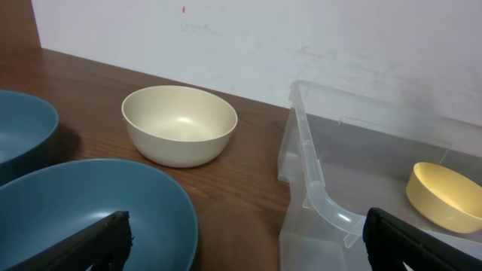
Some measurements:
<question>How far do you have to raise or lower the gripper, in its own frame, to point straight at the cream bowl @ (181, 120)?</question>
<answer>It's 96 millimeters down.</answer>
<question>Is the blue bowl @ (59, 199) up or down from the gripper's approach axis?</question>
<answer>Move the gripper down.</answer>
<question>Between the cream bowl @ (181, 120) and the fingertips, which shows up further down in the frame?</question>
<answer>In the frame, the fingertips appear further down.</answer>
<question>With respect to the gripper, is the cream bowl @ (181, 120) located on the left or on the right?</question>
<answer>Left, as far as I can tell.</answer>
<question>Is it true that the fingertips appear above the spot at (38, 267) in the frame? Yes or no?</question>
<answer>Yes.</answer>
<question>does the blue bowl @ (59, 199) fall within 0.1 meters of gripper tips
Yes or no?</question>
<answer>no</answer>
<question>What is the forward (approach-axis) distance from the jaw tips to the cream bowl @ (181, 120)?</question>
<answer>Roughly 335 millimeters ahead of the tips.</answer>
